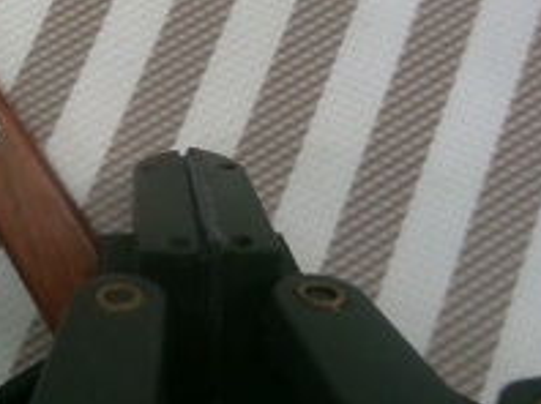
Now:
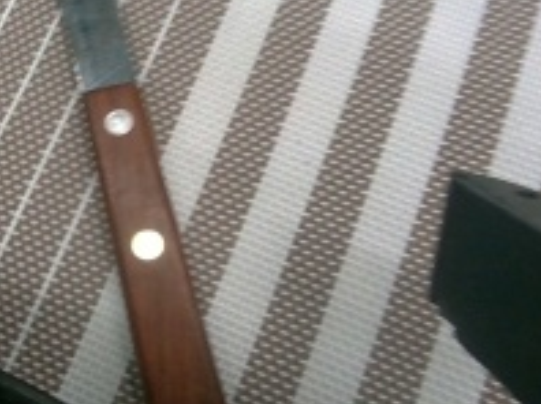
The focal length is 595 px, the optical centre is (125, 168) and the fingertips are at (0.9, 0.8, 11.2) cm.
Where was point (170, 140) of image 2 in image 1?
out of view
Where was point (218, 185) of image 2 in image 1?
[53, 66]
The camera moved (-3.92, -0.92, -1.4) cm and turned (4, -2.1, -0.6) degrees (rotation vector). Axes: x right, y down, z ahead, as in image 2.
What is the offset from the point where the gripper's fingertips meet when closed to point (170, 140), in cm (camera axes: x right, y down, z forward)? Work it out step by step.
Same point in image 1: out of view, so can't triangulate
Estimated depth: about 13.6 cm
Right of the camera = (x - centre x) * depth / focal length = (170 - 125) * 13.6 / 595 = 1.0 cm
Down from the camera = (y - centre y) * depth / focal length = (140 - 168) * 13.6 / 595 = -0.6 cm
From the fingertips = (right, down, depth) - fingertips = (1.0, -0.6, 13.6) - (0.9, 0.8, 11.2) = (0.1, -1.4, 2.4) cm
Between the fingers? no
